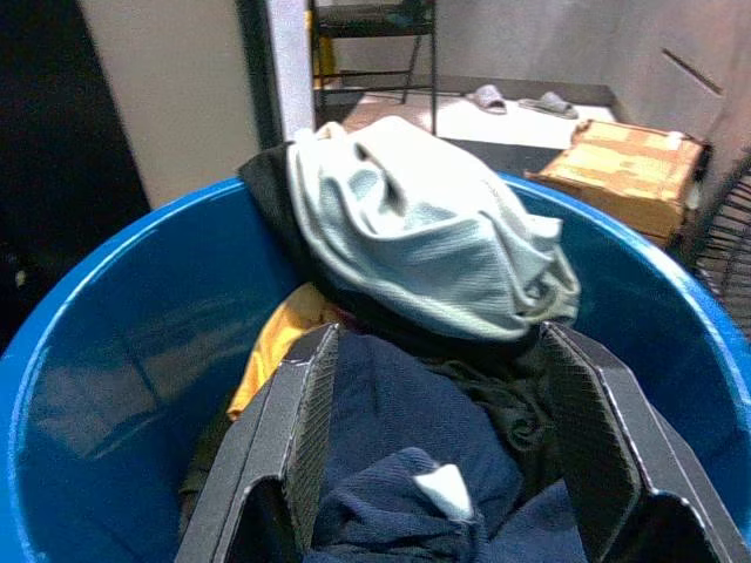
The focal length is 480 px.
Input: Need the farther of the pale grey cloth and the dark blue clothes from the camera.
Output: The pale grey cloth
Input: Measure the dark blue clothes to the pale grey cloth, straight line.
Output: 10.8 centimetres
Input: How long does the pale grey cloth measure from end to end?
Output: 19.7 centimetres
